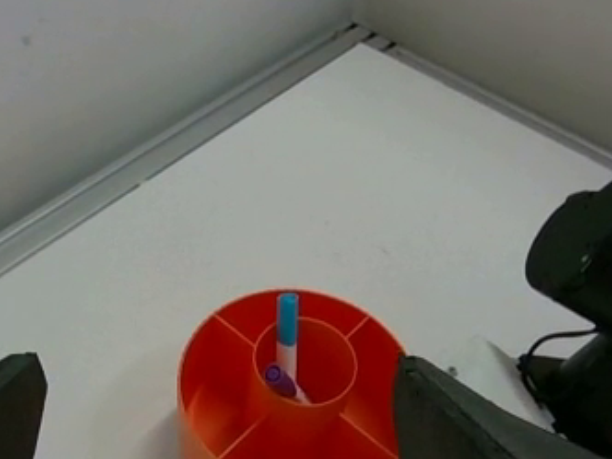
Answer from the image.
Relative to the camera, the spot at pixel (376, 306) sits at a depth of 61.5 cm.
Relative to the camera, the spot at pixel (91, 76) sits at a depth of 66.1 cm.
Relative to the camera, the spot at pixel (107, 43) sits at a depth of 66.0 cm.
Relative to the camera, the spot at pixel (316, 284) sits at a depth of 62.4 cm.
